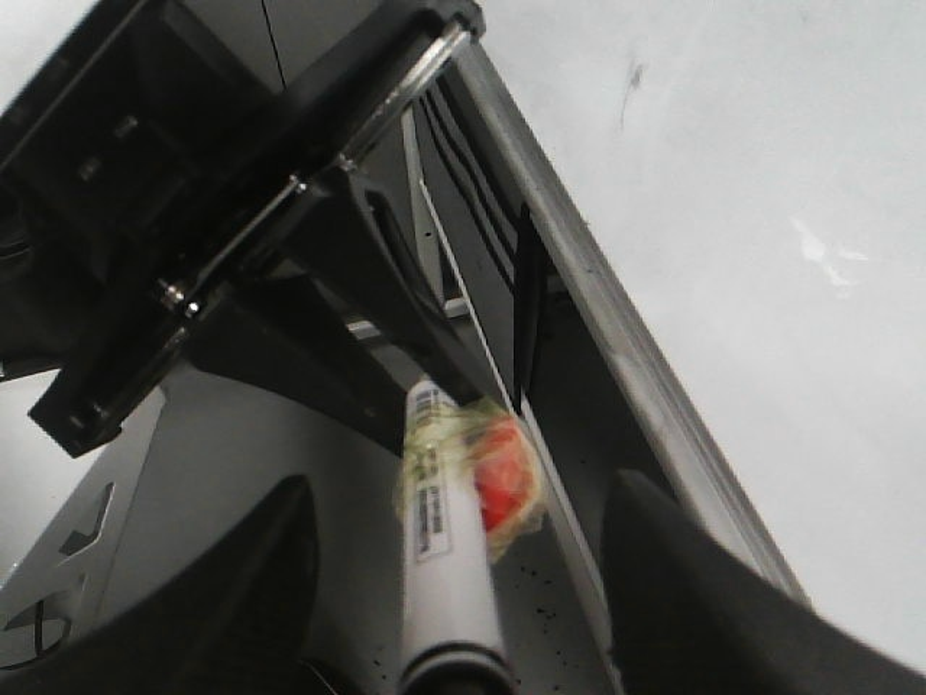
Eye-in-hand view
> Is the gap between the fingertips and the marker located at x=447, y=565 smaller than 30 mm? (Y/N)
Y
